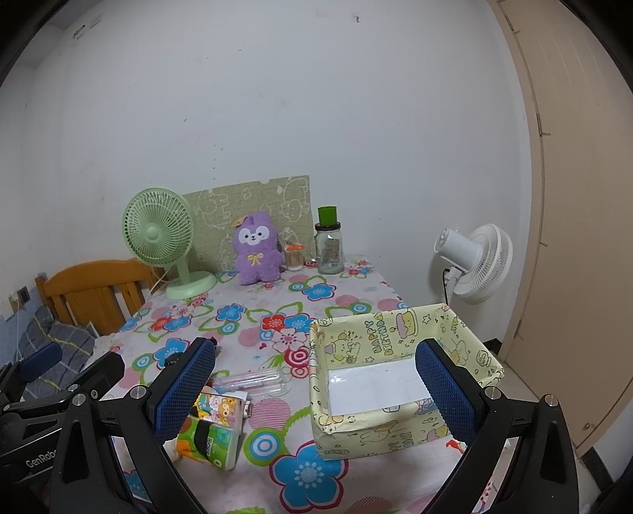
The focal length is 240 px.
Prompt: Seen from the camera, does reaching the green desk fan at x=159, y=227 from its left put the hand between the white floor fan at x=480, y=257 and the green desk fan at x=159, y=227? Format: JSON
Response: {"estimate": "no"}

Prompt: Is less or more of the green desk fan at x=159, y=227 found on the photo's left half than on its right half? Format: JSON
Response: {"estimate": "more"}

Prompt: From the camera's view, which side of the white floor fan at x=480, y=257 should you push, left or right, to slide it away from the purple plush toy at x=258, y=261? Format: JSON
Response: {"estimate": "left"}

